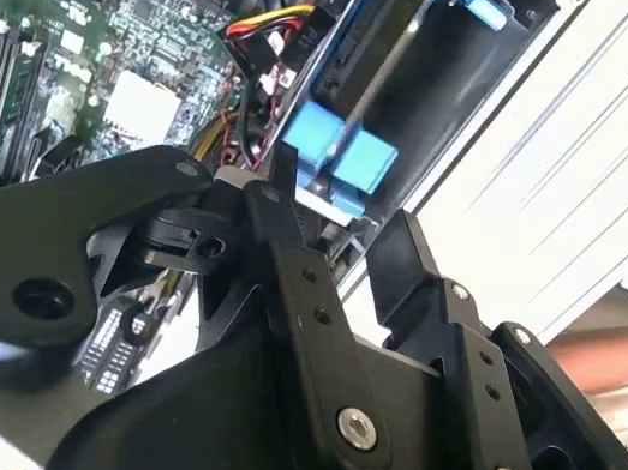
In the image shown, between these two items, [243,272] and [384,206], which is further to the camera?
[384,206]

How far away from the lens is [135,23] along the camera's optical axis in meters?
0.317

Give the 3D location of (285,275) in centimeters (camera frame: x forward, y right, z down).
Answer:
(8.6, -0.5, 0.7)

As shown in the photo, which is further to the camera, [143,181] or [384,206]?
[384,206]

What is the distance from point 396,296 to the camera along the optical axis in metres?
0.135

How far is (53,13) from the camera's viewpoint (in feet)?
1.037

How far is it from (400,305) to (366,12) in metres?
0.127

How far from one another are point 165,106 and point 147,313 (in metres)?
0.180

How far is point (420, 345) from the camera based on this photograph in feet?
0.367

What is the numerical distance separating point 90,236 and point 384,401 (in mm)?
56

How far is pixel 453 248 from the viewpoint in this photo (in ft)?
1.420

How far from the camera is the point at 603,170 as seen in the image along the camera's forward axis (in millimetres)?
385

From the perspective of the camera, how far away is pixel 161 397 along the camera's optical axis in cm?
6.4

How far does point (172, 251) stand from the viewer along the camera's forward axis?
0.343ft

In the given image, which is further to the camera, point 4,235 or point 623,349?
point 623,349

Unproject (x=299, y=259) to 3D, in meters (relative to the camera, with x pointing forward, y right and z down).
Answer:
(0.093, -0.003, 0.005)

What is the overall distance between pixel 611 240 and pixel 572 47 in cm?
18.5

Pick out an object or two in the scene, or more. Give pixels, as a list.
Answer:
- wires (264, 30)
